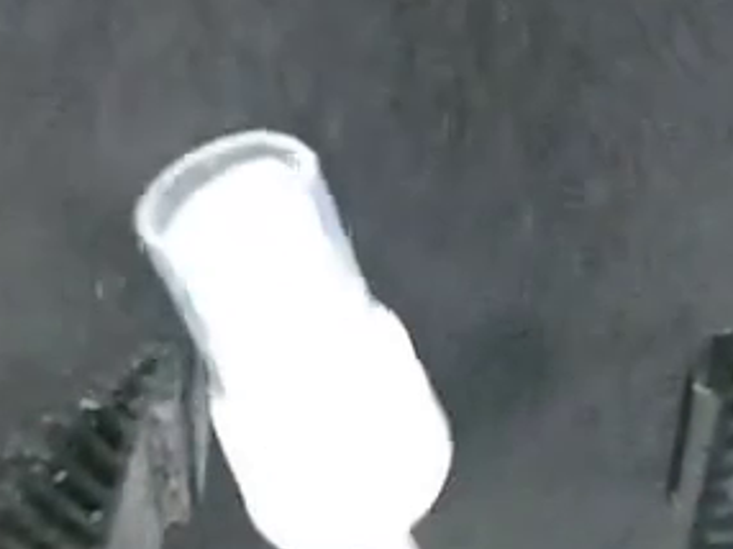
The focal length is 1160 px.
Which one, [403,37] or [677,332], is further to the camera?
[677,332]

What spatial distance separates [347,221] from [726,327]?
0.060 metres

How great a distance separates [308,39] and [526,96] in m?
0.027

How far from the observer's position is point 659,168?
0.141 meters

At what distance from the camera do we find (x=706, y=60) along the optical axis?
0.438 feet

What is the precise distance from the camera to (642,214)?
145 millimetres

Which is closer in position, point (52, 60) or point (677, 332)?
point (52, 60)

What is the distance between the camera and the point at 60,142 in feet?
0.380

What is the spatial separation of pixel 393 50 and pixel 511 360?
0.170 feet

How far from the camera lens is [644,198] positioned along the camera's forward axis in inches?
5.66

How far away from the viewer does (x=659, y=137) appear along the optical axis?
13.9 centimetres

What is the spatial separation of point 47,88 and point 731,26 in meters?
0.075

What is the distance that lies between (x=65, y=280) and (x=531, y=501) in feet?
0.271

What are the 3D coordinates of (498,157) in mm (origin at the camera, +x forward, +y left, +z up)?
(134, -15, 13)

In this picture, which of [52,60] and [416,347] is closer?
[52,60]

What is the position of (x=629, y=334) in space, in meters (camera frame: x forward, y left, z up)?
(0.158, -0.035, -0.008)

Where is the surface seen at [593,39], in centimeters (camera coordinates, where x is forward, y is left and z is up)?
(12.8, -2.5, 2.6)

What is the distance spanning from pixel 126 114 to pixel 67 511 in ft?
0.130

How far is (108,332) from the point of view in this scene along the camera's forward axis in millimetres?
132

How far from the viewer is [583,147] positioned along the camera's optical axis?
0.448 ft

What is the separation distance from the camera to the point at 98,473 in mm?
110
